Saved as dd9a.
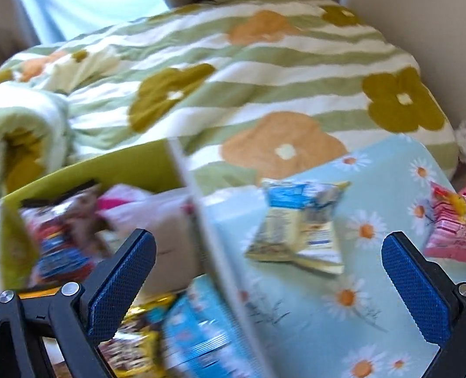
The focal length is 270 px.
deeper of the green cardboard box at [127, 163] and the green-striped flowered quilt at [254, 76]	the green-striped flowered quilt
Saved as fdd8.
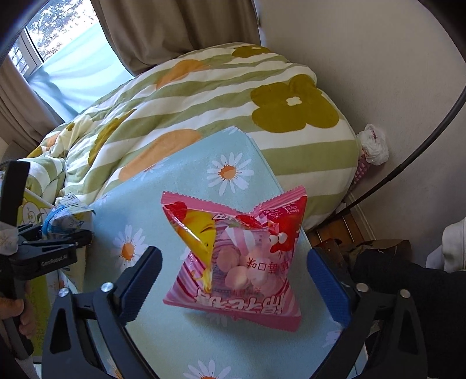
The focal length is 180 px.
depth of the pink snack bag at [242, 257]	94 millimeters
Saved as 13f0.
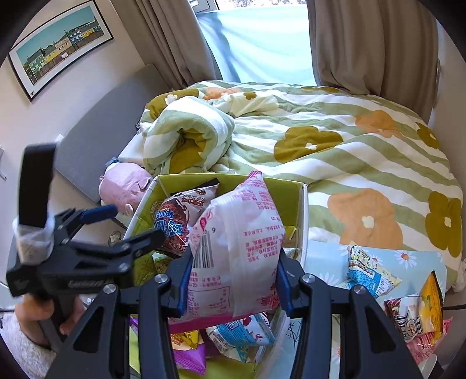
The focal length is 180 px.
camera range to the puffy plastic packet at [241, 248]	90 millimeters
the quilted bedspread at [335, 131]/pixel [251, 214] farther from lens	the quilted bedspread at [335, 131]
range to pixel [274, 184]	212 millimeters
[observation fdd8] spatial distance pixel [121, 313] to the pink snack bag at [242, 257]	69 millimeters
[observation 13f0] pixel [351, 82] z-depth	677 millimeters
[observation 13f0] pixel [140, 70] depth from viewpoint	916 millimeters
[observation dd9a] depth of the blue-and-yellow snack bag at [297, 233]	304 millimeters
